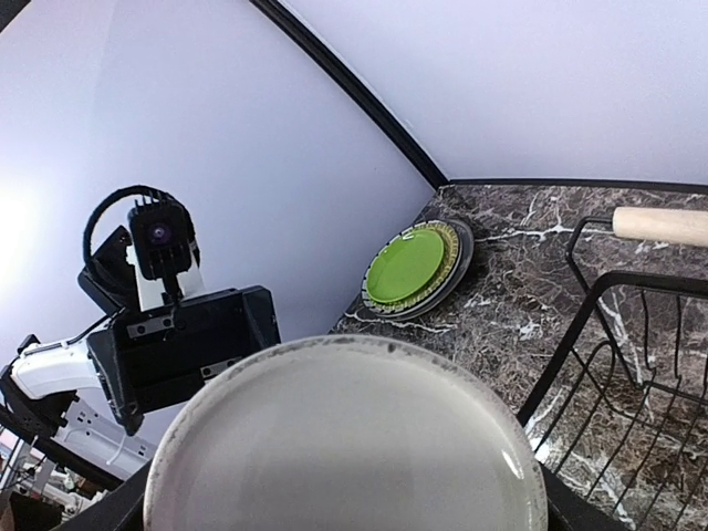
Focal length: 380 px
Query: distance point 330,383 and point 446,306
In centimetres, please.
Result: 50.5 cm
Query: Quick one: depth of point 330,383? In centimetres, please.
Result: 7.2 cm
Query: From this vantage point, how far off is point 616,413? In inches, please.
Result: 10.7 in
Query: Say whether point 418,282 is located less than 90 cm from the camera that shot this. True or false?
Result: true
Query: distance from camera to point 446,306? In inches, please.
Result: 21.7 in
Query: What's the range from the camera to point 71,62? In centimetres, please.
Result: 51.1 cm
